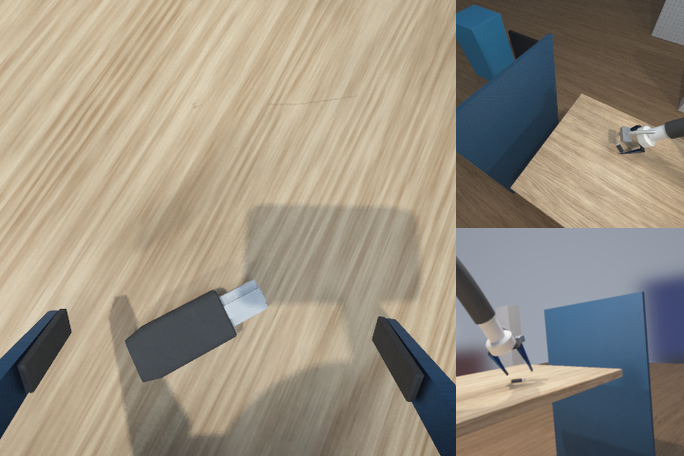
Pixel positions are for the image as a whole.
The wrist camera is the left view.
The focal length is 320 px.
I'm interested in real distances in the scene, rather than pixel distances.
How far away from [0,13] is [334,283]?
18.3cm

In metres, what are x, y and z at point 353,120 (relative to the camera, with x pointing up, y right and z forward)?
(0.050, 0.058, 0.148)

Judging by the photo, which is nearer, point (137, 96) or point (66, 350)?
point (66, 350)

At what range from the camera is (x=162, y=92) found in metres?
0.139

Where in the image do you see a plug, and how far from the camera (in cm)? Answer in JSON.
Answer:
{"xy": [192, 330], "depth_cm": 11.0}

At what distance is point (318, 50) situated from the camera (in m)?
0.153

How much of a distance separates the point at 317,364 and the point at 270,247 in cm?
4.9

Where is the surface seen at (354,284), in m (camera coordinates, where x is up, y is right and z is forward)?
(-0.024, 0.053, 0.133)

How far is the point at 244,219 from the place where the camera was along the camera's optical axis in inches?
5.21

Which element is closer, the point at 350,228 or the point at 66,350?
the point at 66,350

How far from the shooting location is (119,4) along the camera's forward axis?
0.144m

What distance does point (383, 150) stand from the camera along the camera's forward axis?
0.147m

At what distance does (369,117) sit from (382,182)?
1.25 inches

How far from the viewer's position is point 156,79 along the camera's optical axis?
0.139m

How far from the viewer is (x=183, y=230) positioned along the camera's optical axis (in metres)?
0.128

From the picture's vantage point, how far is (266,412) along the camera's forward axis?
0.119m

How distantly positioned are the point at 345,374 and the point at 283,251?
0.054 meters
